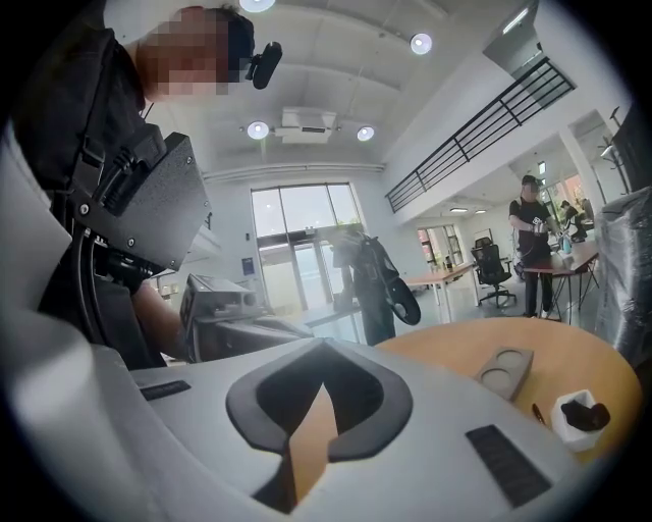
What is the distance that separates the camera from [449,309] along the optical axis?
2482mm

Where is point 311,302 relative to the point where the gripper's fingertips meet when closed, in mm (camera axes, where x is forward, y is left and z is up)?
(5789, 585, -1684)

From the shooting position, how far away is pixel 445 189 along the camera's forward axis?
4.363 m

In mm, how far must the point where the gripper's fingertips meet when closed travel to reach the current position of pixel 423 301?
5797

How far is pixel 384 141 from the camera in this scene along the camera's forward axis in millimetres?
6217

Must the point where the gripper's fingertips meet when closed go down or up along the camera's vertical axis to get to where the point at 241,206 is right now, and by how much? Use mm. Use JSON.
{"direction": "up", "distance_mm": 2108}

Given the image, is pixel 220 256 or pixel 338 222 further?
pixel 338 222

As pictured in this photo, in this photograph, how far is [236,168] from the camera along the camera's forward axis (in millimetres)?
5119

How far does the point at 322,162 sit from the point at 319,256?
13.574ft

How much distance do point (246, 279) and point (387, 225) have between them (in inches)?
255.21

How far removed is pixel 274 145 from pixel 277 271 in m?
5.326

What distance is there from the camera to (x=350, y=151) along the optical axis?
6.926m

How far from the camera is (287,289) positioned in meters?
5.734

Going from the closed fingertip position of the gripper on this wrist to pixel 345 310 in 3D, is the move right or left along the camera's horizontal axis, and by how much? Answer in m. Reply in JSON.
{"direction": "right", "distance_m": 0.299}

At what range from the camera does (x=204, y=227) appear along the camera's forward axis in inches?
146.05

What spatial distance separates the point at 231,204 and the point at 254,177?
149.2cm

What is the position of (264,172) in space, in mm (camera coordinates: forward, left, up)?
(5591, 2541, 3510)

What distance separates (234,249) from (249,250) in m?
0.533

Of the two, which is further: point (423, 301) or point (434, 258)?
point (434, 258)

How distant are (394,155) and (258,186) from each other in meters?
6.406

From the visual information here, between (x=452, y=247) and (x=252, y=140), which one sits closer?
(x=252, y=140)

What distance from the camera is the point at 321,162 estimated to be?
6.105 meters

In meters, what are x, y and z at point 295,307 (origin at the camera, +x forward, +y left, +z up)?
(5.678, 1.163, -1.888)

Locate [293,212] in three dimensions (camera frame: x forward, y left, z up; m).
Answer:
(6.327, 1.380, 1.948)

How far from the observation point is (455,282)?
20.268ft
